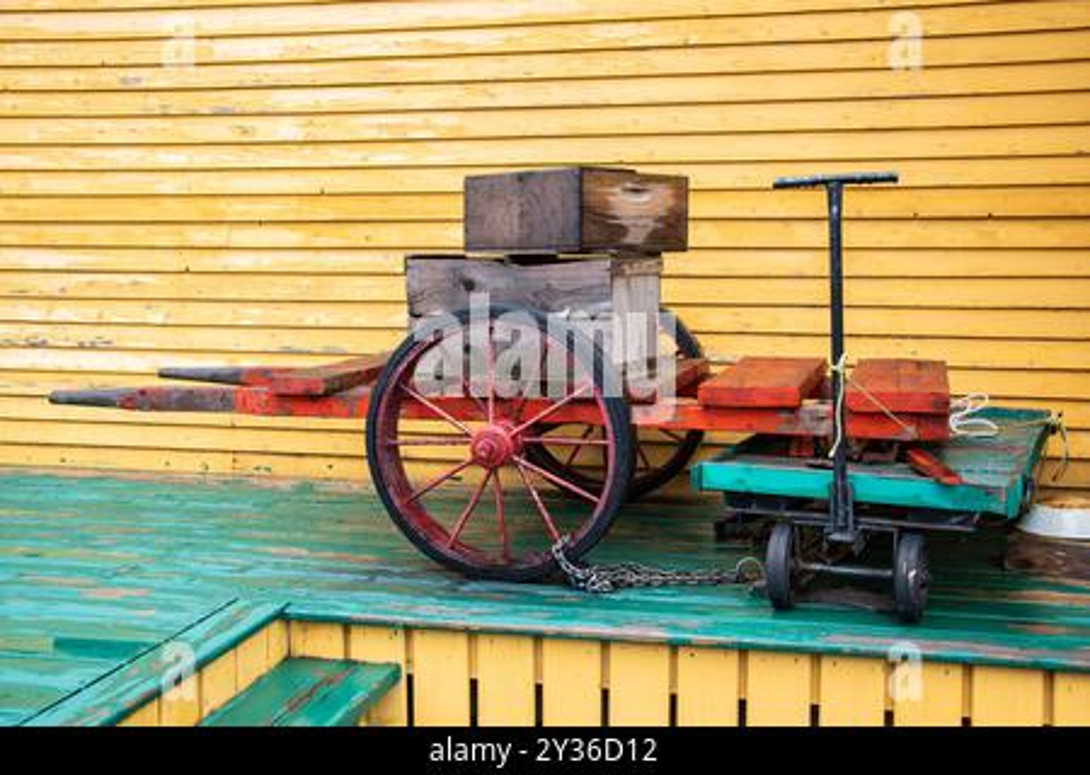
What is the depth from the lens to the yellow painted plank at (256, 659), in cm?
445.3
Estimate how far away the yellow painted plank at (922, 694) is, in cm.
421.9
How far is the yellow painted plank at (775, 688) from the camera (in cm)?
433.6
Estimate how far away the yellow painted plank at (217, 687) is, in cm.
421.5
